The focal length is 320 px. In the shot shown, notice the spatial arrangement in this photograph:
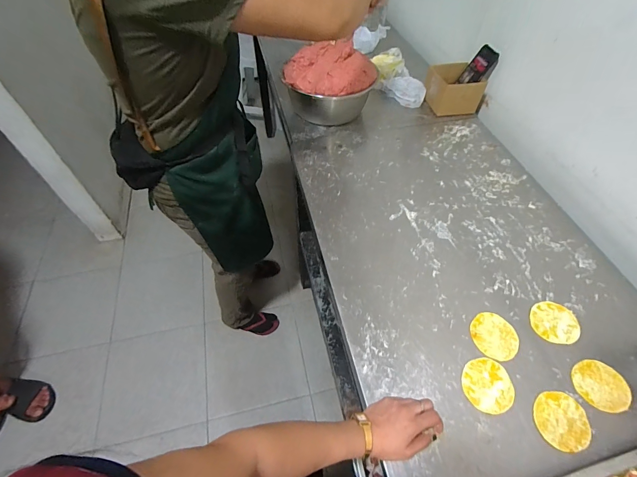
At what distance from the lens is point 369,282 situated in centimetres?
65.6

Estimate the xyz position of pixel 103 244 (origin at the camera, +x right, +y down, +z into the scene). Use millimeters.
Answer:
(-1107, 29, 1653)

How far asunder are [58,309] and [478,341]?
1796mm

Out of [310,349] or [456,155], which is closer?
[456,155]

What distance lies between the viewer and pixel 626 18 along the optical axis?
60.7 centimetres

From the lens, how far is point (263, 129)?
6.956ft

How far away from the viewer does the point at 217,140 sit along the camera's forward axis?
2.329ft

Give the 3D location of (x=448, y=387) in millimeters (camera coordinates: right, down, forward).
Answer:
(217, 250, 536)

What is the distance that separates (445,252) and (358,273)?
0.203 m

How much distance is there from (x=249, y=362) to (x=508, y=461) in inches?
41.10

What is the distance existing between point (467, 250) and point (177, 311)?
1269 mm

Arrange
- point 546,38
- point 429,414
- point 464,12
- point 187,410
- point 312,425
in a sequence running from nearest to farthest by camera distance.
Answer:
point 312,425, point 429,414, point 546,38, point 464,12, point 187,410

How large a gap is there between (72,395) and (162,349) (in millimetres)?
346

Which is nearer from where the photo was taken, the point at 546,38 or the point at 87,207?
the point at 546,38

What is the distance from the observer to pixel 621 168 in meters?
0.676

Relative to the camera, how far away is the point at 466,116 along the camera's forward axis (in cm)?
101.2

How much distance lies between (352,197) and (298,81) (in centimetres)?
35.1

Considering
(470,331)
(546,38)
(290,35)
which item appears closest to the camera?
(290,35)

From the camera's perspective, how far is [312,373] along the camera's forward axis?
1.290 m

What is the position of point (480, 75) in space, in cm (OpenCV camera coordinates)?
(48.6, -49.1, 96.2)

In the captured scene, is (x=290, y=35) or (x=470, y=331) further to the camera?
(x=470, y=331)

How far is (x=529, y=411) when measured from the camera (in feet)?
1.689

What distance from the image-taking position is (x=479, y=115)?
1.039m
